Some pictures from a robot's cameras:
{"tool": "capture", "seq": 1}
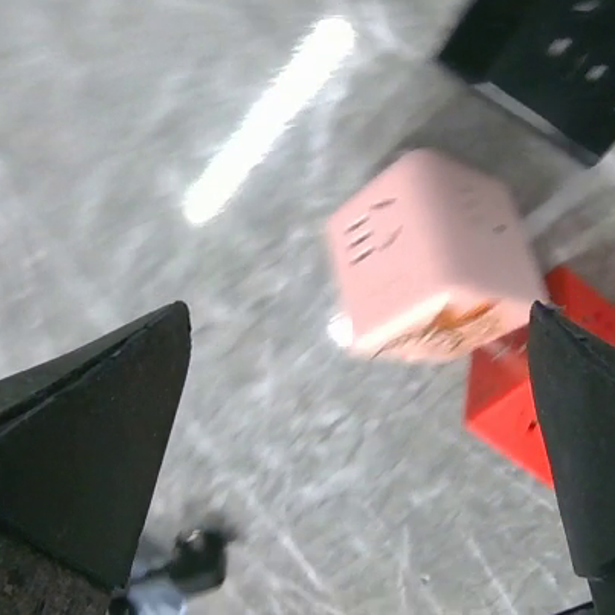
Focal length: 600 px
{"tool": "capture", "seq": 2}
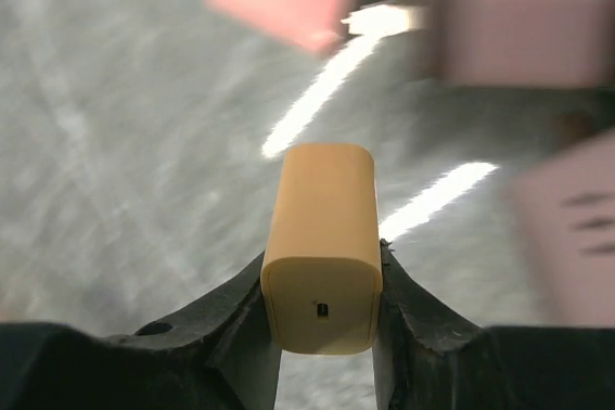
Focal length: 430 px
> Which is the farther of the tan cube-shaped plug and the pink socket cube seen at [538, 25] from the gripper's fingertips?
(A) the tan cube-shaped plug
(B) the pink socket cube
(B)
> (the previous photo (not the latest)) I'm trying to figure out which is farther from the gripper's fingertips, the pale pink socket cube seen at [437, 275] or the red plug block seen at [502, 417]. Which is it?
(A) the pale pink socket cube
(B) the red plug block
(B)
